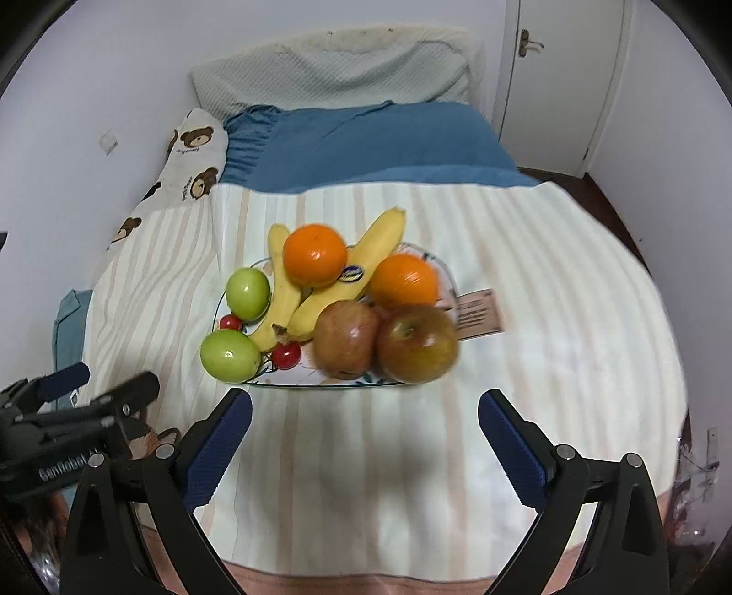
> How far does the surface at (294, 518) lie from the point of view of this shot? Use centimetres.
19.3 centimetres
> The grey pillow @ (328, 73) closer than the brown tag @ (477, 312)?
no
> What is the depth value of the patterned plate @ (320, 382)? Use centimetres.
24.8 centimetres
